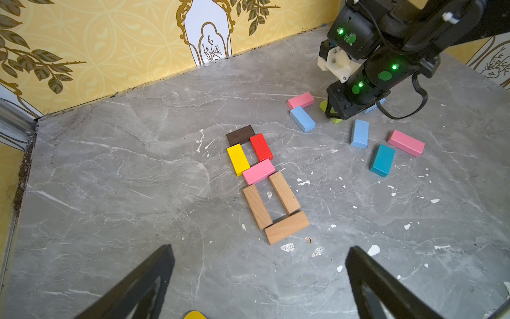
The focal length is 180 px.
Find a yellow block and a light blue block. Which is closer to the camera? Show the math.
Yellow block: at (238, 157), depth ≈ 36.6 cm
Light blue block: at (300, 115), depth ≈ 41.2 cm
Comparison: 36.6 < 41.2
Closer: yellow block
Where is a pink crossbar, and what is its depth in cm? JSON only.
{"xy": [401, 141], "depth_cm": 36.7}
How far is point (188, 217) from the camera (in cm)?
32.6
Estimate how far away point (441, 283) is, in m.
0.264
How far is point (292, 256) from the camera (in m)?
0.289
